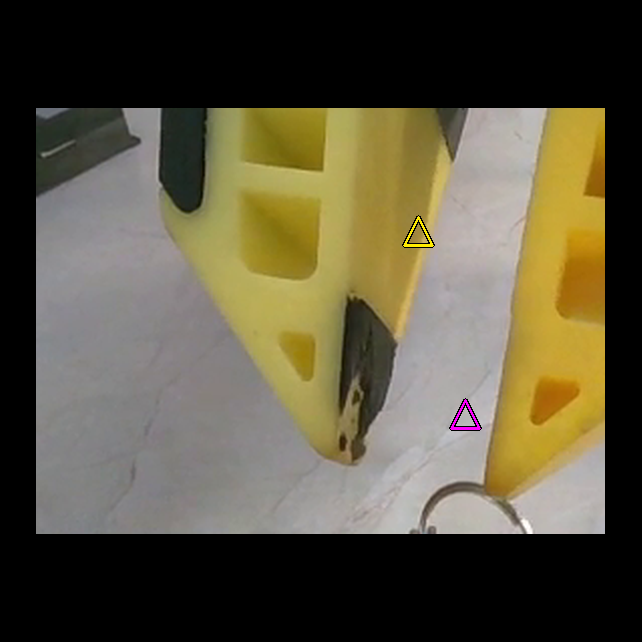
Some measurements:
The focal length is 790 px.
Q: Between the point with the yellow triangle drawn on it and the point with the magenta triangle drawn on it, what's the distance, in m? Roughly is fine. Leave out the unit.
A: 0.21
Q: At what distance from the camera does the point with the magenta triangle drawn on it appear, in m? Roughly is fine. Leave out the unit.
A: 0.32
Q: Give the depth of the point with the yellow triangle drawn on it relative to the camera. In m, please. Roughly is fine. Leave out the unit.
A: 0.12
